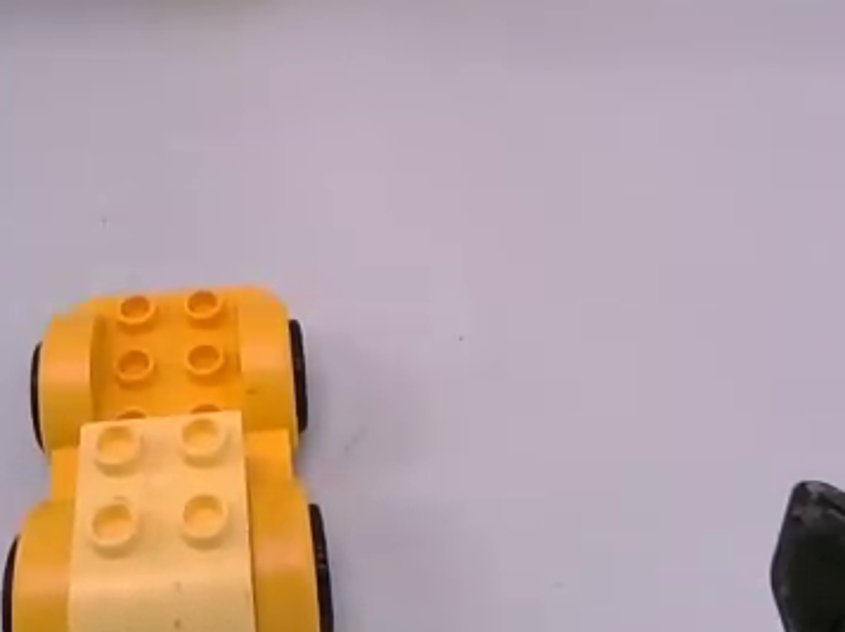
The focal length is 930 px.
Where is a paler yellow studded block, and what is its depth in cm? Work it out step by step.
Position in the image: (164, 555)
Endpoints: (24, 521), (306, 494)
Span in pixels = sqrt((306 - 24)^2 + (521 - 494)^2) = 283 px
Physical span: about 5.4 cm
Depth = focal length * physical span / span in pixels = 930 * 5.4 / 283 = 17.7 cm
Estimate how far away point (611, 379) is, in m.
0.237
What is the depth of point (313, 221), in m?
0.276
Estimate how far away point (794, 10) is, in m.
0.356
